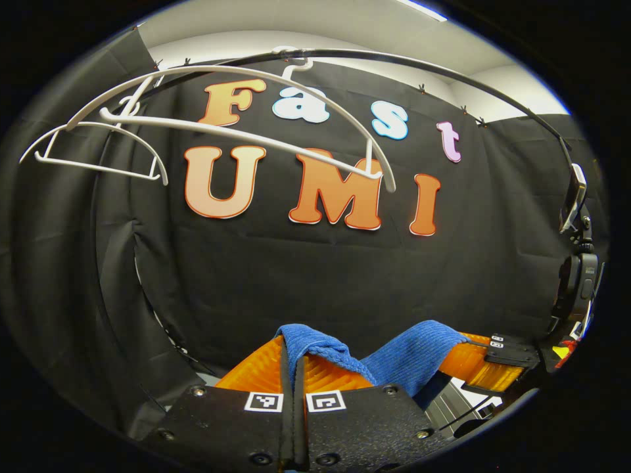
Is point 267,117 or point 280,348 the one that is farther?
point 267,117

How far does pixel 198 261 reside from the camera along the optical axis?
0.789 meters

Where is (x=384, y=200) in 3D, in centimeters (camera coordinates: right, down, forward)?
(29.7, -17.2, 85.0)

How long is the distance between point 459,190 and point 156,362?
189.0 centimetres

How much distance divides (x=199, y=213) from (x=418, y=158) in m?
1.011

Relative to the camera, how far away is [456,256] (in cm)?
94.8

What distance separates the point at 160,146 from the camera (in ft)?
2.172

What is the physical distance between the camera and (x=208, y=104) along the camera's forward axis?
65.1 centimetres

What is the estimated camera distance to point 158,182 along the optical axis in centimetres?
69.0

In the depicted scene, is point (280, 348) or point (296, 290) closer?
point (280, 348)

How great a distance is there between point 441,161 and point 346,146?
52.2 centimetres

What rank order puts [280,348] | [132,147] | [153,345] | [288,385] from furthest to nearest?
[153,345]
[132,147]
[280,348]
[288,385]

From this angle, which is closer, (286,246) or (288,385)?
(288,385)

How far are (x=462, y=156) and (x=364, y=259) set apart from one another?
880 mm

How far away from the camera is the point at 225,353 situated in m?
0.924

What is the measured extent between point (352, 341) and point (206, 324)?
0.757 metres

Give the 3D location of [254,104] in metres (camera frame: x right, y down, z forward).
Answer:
(-0.236, -0.627, 0.687)

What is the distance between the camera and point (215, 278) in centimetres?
81.0

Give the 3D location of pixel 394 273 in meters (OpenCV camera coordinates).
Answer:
(0.370, 0.193, 0.914)

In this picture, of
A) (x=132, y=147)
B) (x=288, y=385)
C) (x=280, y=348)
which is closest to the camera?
(x=288, y=385)

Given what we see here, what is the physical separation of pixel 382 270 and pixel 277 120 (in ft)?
2.814

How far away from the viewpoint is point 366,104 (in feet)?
2.542

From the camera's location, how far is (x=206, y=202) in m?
0.735
